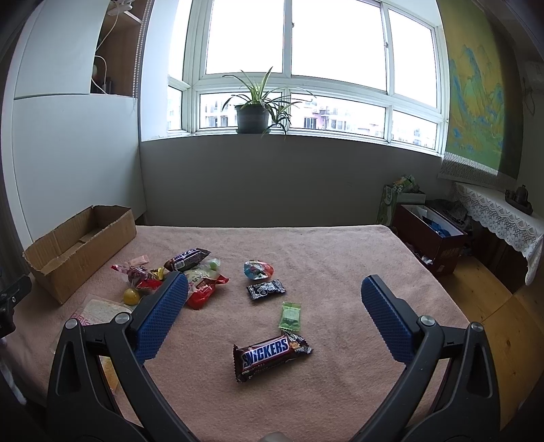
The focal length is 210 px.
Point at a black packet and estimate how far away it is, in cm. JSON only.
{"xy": [266, 290], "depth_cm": 26.9}
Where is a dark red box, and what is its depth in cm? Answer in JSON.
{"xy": [432, 238], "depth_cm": 55.3}
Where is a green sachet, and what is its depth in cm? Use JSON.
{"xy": [290, 316], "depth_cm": 22.9}
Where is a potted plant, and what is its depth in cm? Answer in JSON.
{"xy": [253, 115], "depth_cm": 74.0}
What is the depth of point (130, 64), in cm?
55.6
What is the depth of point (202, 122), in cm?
143.1
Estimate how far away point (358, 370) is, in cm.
15.7
